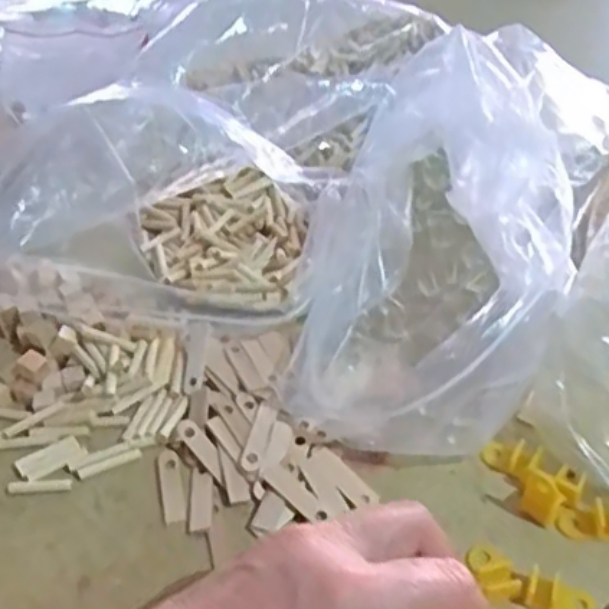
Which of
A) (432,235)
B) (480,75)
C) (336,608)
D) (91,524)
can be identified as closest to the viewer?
(336,608)

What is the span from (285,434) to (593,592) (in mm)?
148

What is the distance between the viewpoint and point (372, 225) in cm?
45.3

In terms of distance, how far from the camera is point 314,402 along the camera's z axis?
1.309 feet

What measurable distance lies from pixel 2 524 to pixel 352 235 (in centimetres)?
23.1

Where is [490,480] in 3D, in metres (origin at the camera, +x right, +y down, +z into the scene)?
(0.084, 0.079, 0.371)

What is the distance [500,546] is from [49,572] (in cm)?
19.2

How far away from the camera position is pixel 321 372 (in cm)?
40.8

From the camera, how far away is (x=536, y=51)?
1.794 ft

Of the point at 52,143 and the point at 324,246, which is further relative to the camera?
the point at 52,143

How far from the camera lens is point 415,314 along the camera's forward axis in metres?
0.463

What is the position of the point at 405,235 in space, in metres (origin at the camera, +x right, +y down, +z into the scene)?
(0.057, -0.039, 0.464)

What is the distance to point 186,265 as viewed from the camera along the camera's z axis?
1.579 ft

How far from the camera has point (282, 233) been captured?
0.492 m

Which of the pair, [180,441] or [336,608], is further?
[180,441]

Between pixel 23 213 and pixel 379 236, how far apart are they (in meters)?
0.221

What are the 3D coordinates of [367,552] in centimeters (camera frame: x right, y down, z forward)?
(2.2, 8.4, 27.8)

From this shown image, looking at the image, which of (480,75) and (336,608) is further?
(480,75)

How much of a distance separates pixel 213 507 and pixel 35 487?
88 millimetres

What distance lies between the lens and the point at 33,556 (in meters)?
0.358

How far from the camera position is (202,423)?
15.51 inches

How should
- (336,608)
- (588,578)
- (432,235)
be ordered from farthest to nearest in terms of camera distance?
(432,235)
(588,578)
(336,608)

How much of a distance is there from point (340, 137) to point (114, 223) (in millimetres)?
158
